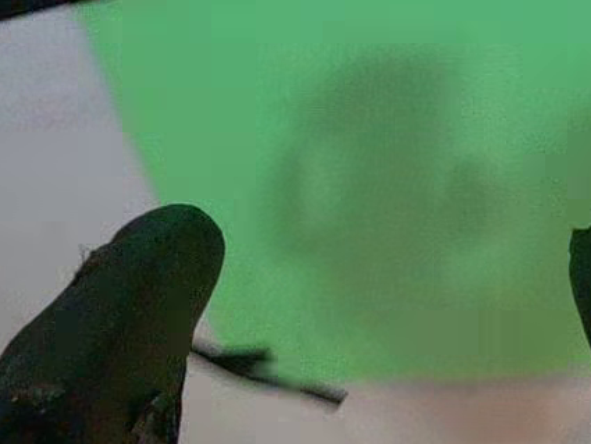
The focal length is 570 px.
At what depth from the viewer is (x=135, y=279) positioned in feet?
0.25

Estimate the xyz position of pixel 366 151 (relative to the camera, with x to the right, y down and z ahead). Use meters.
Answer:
(0.031, -0.031, 0.245)

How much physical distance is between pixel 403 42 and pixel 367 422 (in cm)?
25.3

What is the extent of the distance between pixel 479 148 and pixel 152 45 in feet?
0.47

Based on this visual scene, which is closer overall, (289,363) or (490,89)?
(490,89)

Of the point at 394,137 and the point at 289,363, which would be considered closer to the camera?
the point at 394,137

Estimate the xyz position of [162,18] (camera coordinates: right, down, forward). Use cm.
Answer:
(-5.2, -8.0, 22.5)

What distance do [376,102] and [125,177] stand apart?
128 mm

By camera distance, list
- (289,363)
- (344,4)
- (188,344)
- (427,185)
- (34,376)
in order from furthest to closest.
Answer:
(289,363)
(427,185)
(344,4)
(188,344)
(34,376)

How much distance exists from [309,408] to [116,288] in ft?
1.03

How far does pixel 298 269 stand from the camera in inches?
11.57

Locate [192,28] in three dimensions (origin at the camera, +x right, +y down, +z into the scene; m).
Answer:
(-0.040, -0.076, 0.225)

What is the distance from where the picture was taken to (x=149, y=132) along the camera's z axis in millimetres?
260

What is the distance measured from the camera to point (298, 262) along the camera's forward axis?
29.1 cm

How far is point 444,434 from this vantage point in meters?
0.37

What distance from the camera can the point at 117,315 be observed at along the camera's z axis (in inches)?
2.78

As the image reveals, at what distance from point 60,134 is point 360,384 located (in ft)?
0.70

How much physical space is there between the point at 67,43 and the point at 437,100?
155mm

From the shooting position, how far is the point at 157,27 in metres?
0.23

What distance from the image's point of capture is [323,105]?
0.23 metres

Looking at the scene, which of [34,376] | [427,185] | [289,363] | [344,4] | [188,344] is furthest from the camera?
[289,363]

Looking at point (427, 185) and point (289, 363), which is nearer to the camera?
point (427, 185)

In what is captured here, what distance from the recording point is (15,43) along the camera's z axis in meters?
0.25
